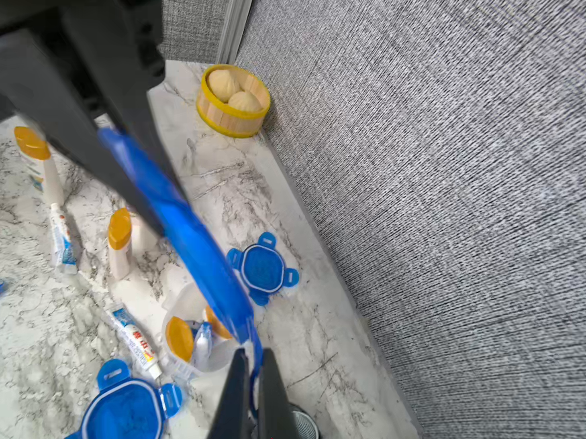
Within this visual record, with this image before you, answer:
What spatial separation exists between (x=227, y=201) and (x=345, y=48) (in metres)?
0.34

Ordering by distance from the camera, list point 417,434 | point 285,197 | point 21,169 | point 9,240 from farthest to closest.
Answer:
1. point 285,197
2. point 417,434
3. point 21,169
4. point 9,240

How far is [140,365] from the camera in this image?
315mm

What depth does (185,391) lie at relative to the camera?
33.1cm

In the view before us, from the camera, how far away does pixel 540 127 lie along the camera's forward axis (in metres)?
0.32

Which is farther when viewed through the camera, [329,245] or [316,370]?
[329,245]

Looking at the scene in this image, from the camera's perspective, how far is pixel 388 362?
488mm

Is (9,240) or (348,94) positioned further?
(348,94)

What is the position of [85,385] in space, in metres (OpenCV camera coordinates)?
(-0.241, 0.180, 0.284)

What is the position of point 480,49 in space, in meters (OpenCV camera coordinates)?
(0.223, -0.192, 0.358)

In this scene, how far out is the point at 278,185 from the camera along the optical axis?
1.940 feet

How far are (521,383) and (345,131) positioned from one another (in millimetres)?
399

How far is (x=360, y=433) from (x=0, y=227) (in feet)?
1.88

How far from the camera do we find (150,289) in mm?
367

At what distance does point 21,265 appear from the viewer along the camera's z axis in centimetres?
30.3

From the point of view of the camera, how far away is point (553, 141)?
12.40 inches

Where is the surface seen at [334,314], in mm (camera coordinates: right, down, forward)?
(69, 156, 494)

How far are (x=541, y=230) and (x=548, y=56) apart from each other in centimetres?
16.7

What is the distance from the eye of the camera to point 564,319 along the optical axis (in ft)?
1.05

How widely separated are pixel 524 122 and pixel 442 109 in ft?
0.30

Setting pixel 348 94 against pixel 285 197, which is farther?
pixel 285 197

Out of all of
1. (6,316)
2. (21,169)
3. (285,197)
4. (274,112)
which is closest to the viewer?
(6,316)

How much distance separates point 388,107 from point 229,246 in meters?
0.34
